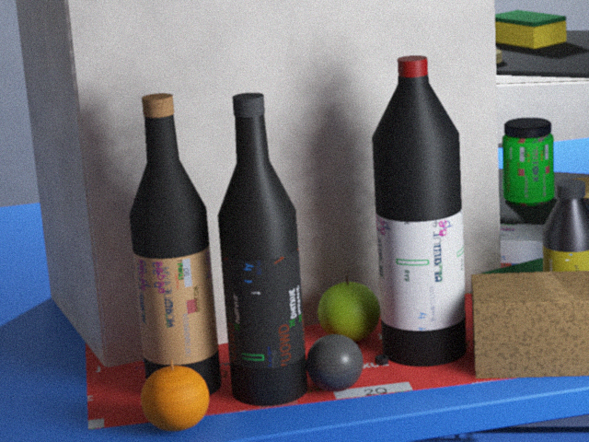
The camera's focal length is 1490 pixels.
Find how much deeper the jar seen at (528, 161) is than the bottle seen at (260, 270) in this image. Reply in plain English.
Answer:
Depth-wise, the jar seen at (528, 161) exceeds the bottle seen at (260, 270) by 0.57 m.
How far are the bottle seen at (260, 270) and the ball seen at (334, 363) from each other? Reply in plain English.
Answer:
The segment joining the bottle seen at (260, 270) and the ball seen at (334, 363) has a length of 0.12 m.
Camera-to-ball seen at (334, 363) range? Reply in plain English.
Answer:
Seen from the camera, the ball seen at (334, 363) lies at a depth of 1.44 m.
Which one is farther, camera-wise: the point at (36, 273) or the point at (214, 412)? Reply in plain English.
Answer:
Between the point at (36, 273) and the point at (214, 412), the one lying at greater depth is the point at (36, 273).
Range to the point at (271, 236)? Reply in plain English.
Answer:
Relative to the camera, the point at (271, 236) sits at a depth of 1.40 m.
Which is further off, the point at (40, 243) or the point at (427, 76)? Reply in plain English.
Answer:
Between the point at (40, 243) and the point at (427, 76), the one lying at greater depth is the point at (40, 243).
